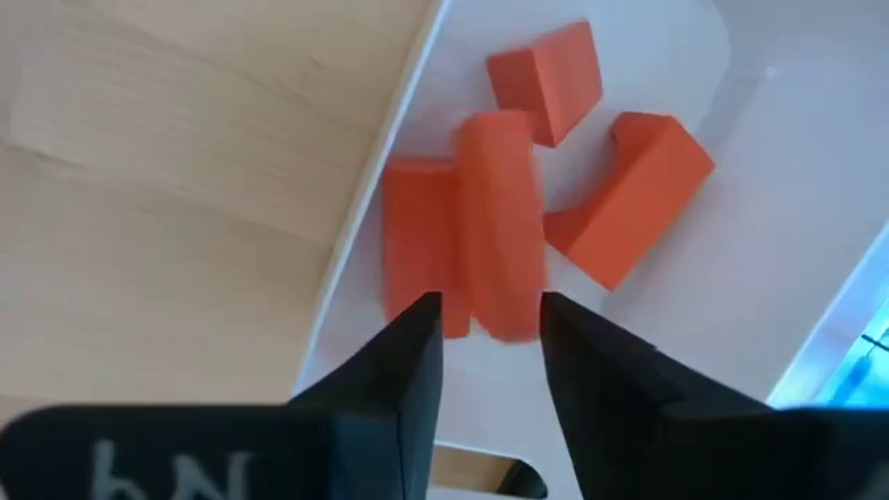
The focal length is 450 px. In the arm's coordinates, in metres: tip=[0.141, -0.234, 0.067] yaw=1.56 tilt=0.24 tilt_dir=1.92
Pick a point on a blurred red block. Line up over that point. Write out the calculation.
Blurred red block: pixel (499, 224)
Going straight down, the gripper lands at: (441, 267)
Error right in the image: about 0.011 m
Error up in the image: about 0.019 m
Image right, in the arm's axes = (cos(yaw), sin(yaw)) = (cos(1.56), sin(1.56)) = (0.011, 1.000)
Image up, in the arm's axes = (-sin(yaw), cos(yaw)) = (-1.000, 0.011)
Move = error right * image right + error up * image up = 0.011 * (0.011, 1.000) + 0.019 * (-1.000, 0.011) = (-0.019, 0.011) m
Goal = tip + move = (0.141, -0.234) + (-0.019, 0.011) = (0.122, -0.223) m
Distance to move = sqrt((-0.019)^2 + 0.011^2) = 0.022 m
Lined up before moving (within 0.02 m)? 0.022 >= 0.02, so no
